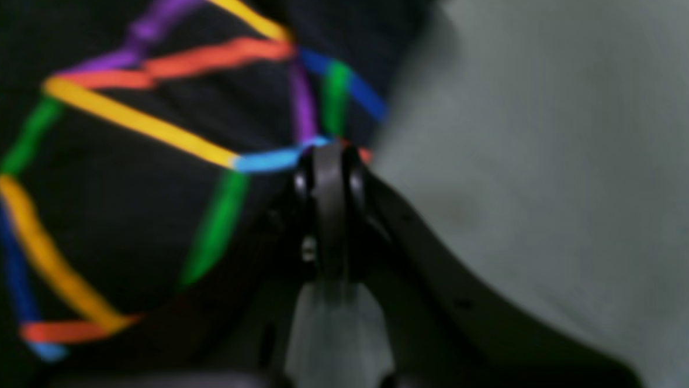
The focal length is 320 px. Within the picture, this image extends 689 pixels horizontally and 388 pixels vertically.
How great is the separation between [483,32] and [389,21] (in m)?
0.034

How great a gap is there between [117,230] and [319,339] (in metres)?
0.087

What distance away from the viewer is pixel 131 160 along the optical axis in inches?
4.83

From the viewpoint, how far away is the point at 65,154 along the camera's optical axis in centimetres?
12.6

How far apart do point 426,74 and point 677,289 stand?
0.104m

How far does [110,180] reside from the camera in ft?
0.403

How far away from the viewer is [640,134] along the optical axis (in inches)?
4.14

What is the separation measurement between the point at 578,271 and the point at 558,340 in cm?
6.6

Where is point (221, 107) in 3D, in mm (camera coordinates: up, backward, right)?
(33, -123, -48)

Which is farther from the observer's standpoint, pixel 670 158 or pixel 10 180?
pixel 10 180

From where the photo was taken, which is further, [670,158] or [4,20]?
[4,20]

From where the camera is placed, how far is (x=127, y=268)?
0.120 metres

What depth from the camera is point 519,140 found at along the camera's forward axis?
109mm

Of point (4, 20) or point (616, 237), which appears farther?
point (4, 20)

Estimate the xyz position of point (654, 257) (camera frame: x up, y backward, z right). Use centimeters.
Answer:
(-2.0, -9.9, 9.6)

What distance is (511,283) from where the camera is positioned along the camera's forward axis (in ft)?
0.341

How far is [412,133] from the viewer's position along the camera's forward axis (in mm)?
114
